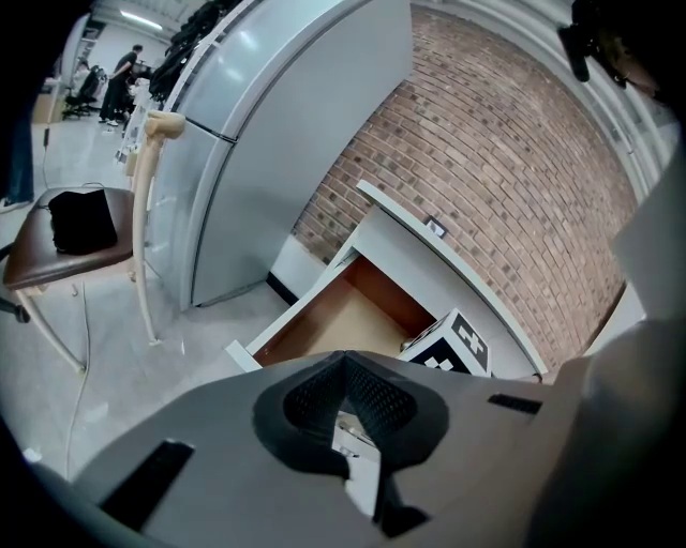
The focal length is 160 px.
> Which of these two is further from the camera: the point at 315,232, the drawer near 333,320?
The point at 315,232
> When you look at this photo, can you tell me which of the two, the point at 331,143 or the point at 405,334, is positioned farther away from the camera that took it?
The point at 331,143
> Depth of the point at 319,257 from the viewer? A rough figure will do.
90cm
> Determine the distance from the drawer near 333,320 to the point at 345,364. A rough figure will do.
25cm
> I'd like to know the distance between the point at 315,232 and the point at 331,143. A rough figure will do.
45cm
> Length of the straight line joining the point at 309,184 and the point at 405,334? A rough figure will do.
71cm
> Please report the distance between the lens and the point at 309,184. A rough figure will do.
67cm
